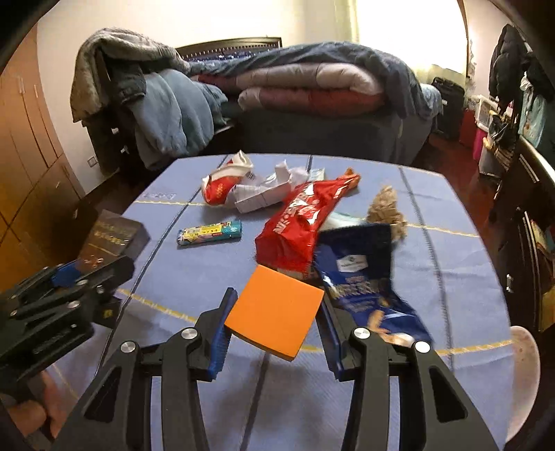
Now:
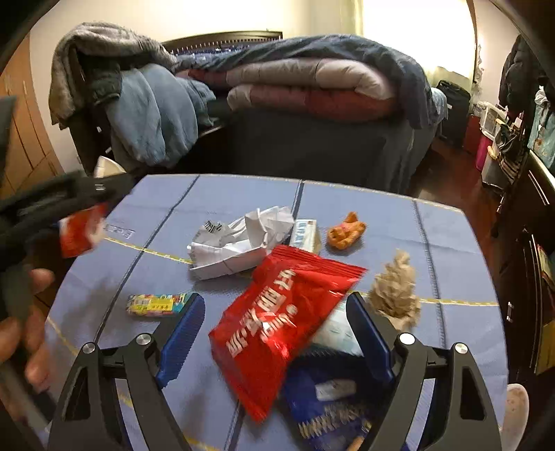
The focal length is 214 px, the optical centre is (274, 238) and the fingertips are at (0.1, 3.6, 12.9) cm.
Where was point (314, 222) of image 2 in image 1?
[323, 169]
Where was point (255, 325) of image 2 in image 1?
[293, 209]
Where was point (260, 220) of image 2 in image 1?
[286, 167]
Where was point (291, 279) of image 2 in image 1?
[313, 187]
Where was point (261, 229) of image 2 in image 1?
[286, 172]
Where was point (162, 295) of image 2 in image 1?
[211, 224]
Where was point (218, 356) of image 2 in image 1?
[263, 253]
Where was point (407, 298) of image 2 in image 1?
[393, 209]
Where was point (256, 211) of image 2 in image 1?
[282, 162]
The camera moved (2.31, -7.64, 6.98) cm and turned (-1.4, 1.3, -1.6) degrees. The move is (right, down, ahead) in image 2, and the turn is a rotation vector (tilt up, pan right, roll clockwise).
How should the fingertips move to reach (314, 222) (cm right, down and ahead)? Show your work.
In image 1: (323, 169)
Lens distortion: too large to triangulate
Estimated depth ≈ 18.2 cm
Right of the camera = (x − centre x) × depth ÷ focal length = (314 − 274) × 18.2 ÷ 214 = 3.4 cm
Down from the camera = (y − centre y) × depth ÷ focal length = (222 − 238) × 18.2 ÷ 214 = -1.4 cm
From the fingertips = (right, down, depth) − fingertips = (3.4, -1.4, 18.2) − (0.1, 3.6, 12.9) = (3.3, -5.0, 5.3) cm
Is that point where the fingertips would close? no
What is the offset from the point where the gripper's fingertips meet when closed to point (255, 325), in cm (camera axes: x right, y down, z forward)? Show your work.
In image 1: (293, 209)
Lens distortion: small
With the camera's turn undone = (293, 209) rotated by (1.4, -1.3, 1.6) degrees = (289, 204)
Disparity in y = 204 − 325 = -121 px
Pixels from centre = 204 − 238 = -34 px
Depth = (focal length × move down − pixels from centre × move ahead) ÷ disparity = (214 × (-7.64) − (-34) × 6.98) ÷ (-121) = (-1634.96 − (-237.32)) ÷ (-121) = -1397.64 ÷ (-121) = 11.6 cm
Right of the camera ≈ -1.1 cm
Down from the camera ≈ 5.0 cm
From the fingertips = (right, down, depth) − fingertips = (-1.1, 5.0, 11.6) − (0.1, 3.6, 12.9) = (-1.2, 1.4, -1.3) cm
Is that point where the fingertips would close? yes
